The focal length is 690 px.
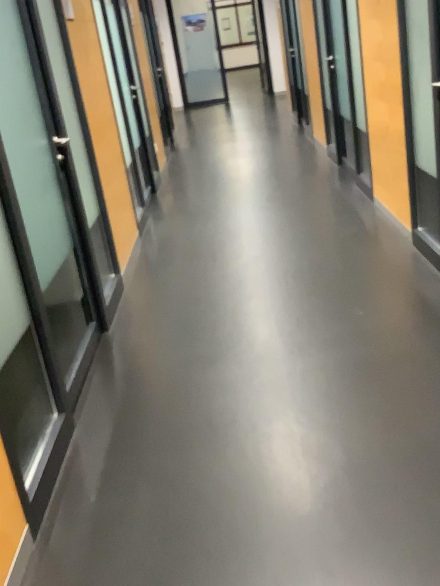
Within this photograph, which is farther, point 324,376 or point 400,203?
point 400,203

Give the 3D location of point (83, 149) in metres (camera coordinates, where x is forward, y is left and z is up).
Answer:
(3.65, 0.72, 0.76)

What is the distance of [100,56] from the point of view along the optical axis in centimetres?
411

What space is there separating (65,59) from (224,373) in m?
1.81

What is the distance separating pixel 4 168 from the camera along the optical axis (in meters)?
2.30

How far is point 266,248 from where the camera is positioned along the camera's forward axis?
4465 mm

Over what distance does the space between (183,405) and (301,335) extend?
2.40 feet

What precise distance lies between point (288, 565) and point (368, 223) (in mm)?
3113

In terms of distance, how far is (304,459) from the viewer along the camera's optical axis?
235cm

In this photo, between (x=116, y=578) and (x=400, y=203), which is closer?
(x=116, y=578)

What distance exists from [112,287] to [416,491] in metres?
2.48

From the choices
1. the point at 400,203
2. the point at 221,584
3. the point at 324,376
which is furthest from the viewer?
the point at 400,203

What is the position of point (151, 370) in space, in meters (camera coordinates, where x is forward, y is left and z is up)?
(3.15, 0.31, -0.35)

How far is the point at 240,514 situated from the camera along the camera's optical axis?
215 centimetres

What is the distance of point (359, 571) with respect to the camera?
73.2 inches

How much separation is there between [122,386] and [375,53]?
2.79m

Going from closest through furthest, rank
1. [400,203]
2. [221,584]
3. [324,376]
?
[221,584] → [324,376] → [400,203]

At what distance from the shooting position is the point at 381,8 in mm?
4161

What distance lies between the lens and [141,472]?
243 centimetres

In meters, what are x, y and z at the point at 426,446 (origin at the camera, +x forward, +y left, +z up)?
(2.30, -0.69, -0.51)

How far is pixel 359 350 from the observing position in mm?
3007

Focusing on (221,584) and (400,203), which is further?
(400,203)

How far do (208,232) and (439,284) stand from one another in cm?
189
